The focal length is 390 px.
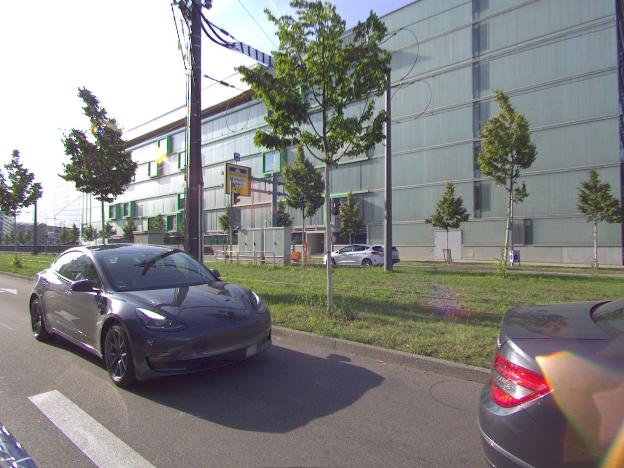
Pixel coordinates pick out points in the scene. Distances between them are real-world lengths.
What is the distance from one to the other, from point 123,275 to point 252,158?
52353 millimetres

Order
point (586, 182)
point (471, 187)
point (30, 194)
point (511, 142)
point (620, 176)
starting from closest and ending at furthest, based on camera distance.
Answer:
point (511, 142), point (30, 194), point (586, 182), point (620, 176), point (471, 187)

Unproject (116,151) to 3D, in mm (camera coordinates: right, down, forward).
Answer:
(-6880, -2837, 13504)

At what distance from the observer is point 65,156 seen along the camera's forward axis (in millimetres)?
13184

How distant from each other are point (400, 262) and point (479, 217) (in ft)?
57.0

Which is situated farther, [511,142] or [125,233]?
[125,233]

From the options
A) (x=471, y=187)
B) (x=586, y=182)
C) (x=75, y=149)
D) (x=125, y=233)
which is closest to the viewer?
(x=75, y=149)

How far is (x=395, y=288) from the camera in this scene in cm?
1203

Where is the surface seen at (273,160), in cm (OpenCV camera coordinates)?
(-522, -973, 5314)

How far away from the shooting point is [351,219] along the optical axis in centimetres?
3836

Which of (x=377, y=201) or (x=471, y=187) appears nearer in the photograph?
(x=471, y=187)

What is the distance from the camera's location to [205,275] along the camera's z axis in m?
5.51

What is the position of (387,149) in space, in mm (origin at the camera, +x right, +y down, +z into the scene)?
(3433, -3746, 17912)

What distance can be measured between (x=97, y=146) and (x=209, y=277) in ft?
34.4

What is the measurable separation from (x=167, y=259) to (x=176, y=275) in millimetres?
397

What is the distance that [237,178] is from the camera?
3018 centimetres

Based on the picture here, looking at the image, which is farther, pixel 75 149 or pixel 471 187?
pixel 471 187

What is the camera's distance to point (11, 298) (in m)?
10.2

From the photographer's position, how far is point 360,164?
44647 millimetres

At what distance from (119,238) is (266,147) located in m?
72.5

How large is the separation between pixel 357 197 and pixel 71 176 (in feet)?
113

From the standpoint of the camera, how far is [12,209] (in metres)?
20.5

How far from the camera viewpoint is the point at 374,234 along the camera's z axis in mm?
43127
